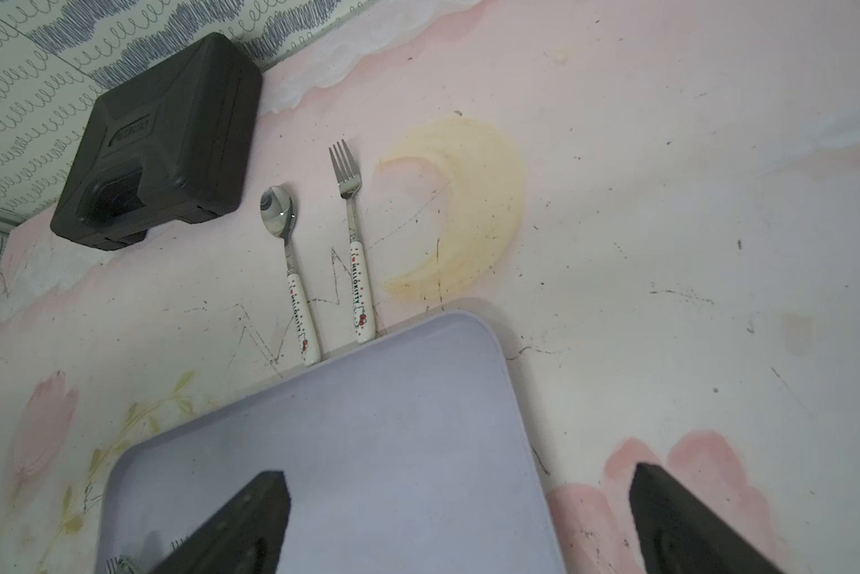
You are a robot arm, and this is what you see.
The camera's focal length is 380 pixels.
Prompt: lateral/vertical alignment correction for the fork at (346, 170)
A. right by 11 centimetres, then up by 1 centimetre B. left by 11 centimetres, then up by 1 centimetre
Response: B

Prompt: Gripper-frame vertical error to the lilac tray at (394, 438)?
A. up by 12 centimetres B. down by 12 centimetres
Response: B

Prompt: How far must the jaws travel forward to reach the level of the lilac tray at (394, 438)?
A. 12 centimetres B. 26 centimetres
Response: A

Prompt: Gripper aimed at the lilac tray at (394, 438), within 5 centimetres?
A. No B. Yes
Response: A

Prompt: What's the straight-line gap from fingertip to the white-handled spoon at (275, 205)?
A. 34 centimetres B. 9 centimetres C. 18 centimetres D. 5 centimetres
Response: A

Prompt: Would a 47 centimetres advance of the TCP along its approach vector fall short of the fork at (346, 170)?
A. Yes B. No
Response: B

